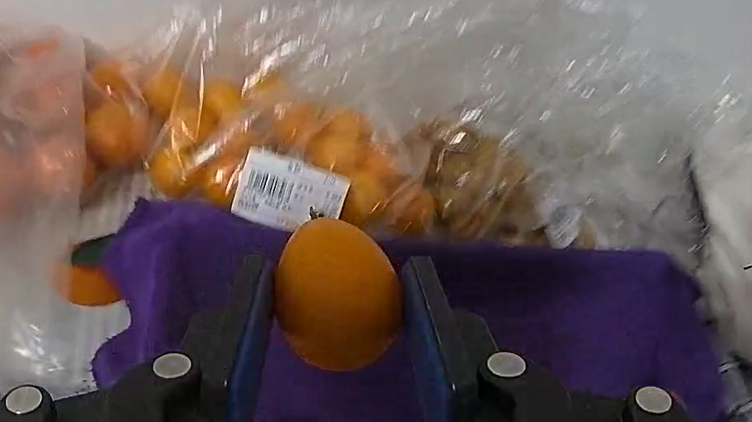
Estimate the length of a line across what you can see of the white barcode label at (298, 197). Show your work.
Real size ≈ 5.8 cm
Edges: (237, 178), (342, 211)
Apparent size = √((342 − 237)² + (211 − 178)²) = 110 px
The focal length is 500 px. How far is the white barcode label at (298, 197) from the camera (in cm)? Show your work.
Distance from the camera = focal length × real size / apparent size = 500 × 5.8 / 110 = 26.4 cm
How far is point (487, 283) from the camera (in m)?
0.26
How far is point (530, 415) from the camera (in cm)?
6.6
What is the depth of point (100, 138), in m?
0.26
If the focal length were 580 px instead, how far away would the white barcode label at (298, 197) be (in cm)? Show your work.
Distance from the camera = focal length × real size / apparent size = 580 × 5.8 / 110 = 30.6 cm
